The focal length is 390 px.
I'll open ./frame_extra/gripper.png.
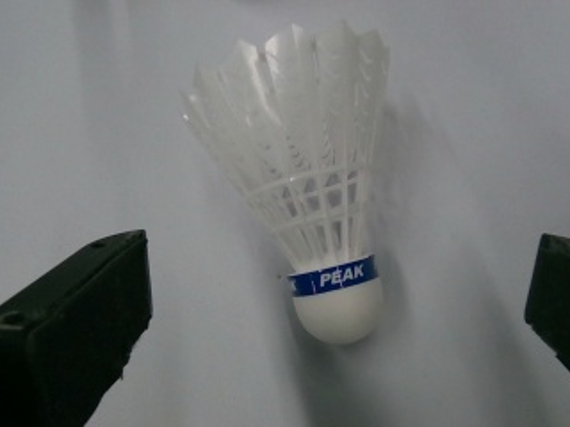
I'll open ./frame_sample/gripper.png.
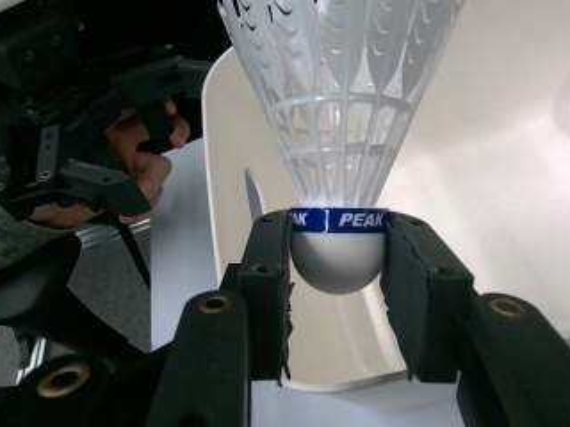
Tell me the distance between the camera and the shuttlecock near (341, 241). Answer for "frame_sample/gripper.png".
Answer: 87 millimetres.
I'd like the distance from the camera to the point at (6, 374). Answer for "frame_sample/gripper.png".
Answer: 1212 millimetres.
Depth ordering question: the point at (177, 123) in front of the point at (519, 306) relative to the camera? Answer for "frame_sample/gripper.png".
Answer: No.
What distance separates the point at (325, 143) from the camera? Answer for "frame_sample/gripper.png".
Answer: 82 millimetres.
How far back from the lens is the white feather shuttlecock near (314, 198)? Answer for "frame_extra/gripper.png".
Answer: 114 millimetres.
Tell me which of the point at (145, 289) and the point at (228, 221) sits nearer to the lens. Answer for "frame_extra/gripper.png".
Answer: The point at (145, 289).
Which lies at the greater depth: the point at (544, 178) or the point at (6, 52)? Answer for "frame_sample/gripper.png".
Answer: The point at (544, 178).
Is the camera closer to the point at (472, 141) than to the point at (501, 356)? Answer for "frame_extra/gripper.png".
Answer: No.
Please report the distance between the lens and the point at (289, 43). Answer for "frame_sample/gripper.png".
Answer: 77 millimetres.
